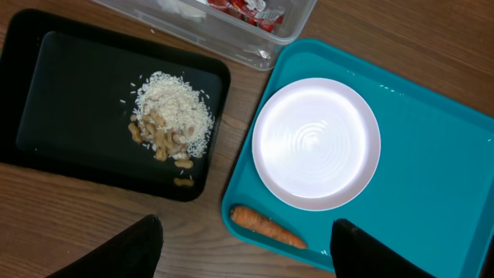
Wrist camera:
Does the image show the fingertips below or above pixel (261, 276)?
above
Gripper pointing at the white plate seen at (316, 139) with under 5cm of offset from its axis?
no
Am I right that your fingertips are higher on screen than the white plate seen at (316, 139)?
no
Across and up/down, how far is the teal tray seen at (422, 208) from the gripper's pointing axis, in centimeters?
right 27.6cm, down 19.7cm
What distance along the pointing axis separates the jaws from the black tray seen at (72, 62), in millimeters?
280mm
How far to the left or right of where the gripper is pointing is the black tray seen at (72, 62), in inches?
left 9.4in
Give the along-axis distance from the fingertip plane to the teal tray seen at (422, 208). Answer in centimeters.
23.5cm
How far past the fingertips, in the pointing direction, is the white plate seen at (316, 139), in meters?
0.262m
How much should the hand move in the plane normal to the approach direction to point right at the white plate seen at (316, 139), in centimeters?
right 10.2cm, down 9.0cm
